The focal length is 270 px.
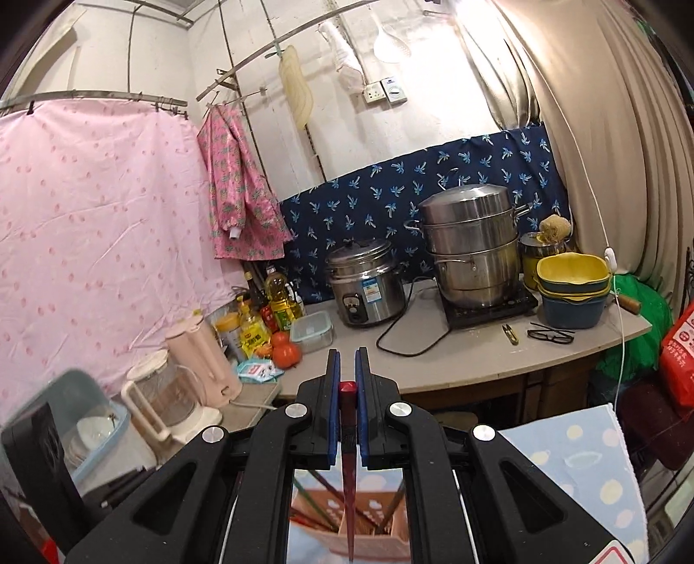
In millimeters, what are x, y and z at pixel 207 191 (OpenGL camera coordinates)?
(-618, 437, -1003)

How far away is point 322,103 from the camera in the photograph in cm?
100.2

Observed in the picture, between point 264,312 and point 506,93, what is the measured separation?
1.34m

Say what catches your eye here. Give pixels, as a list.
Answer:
- red chopstick [348,469]
- basket [369,534]

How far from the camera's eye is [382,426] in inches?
2.91

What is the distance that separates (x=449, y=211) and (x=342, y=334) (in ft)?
1.79

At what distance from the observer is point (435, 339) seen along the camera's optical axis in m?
0.72

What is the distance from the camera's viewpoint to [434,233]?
2.275 ft

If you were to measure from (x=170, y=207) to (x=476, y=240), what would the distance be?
1.08 metres

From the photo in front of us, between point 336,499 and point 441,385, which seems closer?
point 336,499

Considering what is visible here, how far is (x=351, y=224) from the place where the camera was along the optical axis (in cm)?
108.5

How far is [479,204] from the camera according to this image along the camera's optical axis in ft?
1.91

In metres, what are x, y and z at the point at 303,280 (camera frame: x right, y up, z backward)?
(-0.219, 0.056, -1.284)

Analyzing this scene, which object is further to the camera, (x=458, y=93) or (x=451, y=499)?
(x=458, y=93)

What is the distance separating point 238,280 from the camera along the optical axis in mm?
1118

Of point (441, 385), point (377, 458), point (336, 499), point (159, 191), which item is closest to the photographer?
point (377, 458)

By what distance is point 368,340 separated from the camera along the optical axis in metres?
0.84

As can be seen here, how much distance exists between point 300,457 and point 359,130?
121.7cm
